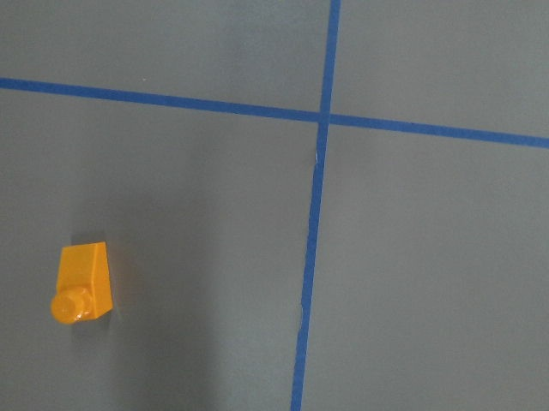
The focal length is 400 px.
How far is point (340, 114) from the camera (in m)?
0.385
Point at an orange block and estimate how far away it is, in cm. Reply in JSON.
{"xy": [82, 299], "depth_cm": 32.3}
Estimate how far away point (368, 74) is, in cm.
38.7
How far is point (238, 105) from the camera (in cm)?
38.0
